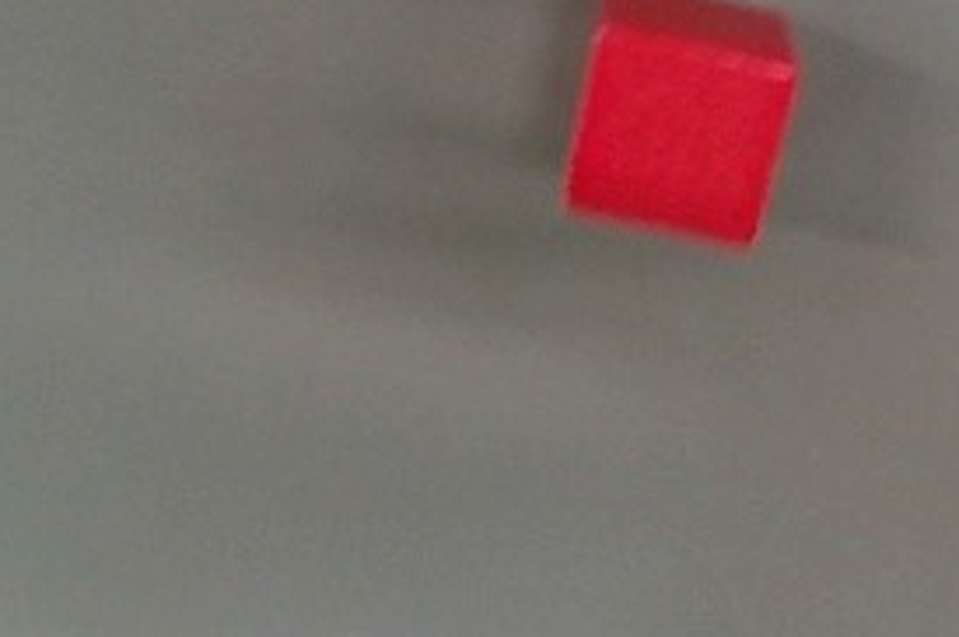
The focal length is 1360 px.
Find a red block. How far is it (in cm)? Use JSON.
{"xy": [691, 75], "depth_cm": 31.4}
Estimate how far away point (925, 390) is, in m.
0.40
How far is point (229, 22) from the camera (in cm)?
36.6
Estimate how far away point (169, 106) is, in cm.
37.6
